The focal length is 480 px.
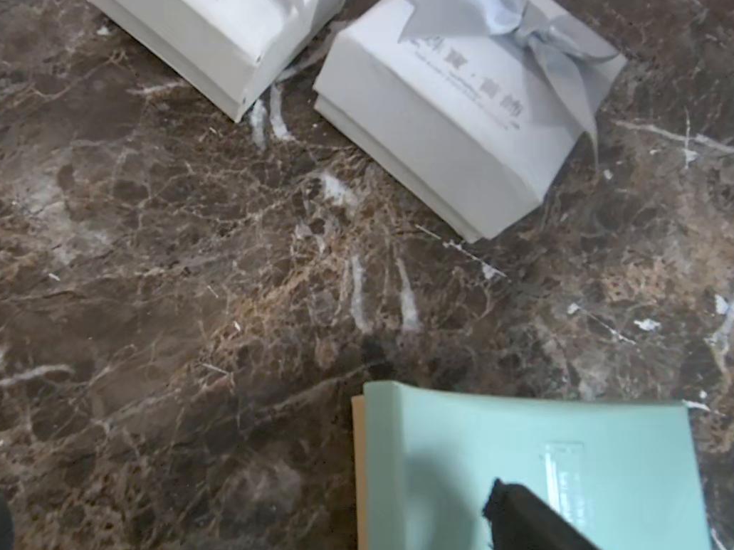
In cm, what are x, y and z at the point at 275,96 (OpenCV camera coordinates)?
(-3.4, -6.2, 17.1)

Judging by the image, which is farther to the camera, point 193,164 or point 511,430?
point 193,164

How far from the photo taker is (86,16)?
0.15 meters

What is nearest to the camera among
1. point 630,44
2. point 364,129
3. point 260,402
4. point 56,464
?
point 56,464

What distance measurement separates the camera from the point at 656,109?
243mm

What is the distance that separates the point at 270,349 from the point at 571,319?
106 mm

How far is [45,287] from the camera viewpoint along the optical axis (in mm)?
120

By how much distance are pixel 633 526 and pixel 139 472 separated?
118mm

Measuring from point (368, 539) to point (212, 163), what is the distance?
4.40 inches

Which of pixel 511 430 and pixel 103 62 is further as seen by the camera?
pixel 103 62

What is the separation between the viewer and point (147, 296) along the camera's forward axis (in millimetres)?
132

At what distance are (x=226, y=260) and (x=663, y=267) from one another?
0.538 ft

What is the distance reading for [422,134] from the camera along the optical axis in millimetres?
154

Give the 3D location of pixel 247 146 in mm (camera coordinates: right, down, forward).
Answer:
(-42, -42, 160)

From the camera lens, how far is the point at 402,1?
15.1cm

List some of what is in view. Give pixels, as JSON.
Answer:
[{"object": "mint box", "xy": [532, 482]}]

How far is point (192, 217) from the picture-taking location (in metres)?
0.14

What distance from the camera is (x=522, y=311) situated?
0.596 ft
